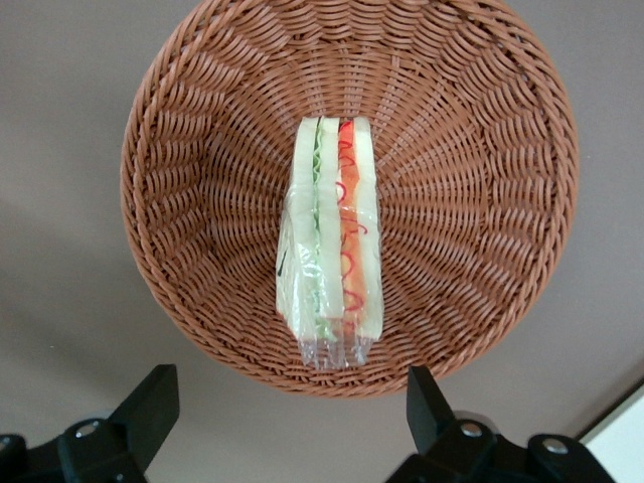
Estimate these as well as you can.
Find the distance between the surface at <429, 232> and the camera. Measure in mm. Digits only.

300

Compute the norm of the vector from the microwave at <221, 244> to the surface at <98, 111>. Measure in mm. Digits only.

not in frame

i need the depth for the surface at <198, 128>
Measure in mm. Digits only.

270

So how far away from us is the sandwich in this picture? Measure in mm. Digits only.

209

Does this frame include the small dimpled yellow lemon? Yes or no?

no

